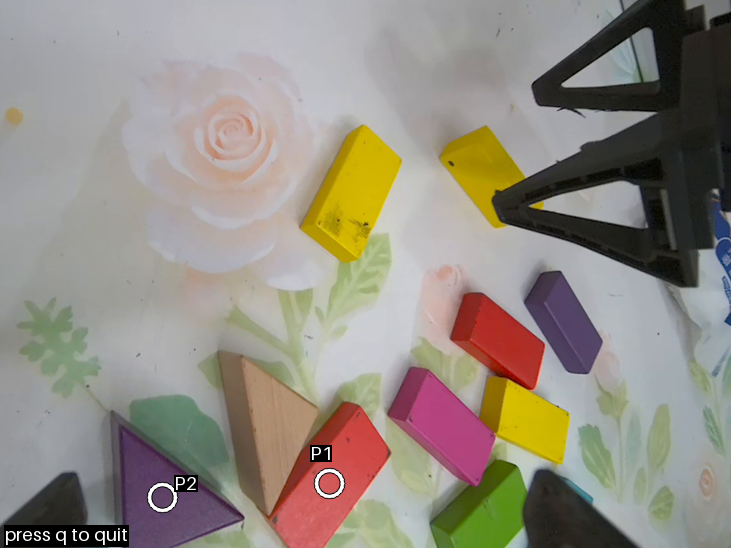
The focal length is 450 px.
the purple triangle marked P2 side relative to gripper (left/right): Left.
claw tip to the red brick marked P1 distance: 11.4 centimetres.
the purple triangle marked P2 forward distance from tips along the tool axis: 3.8 centimetres.
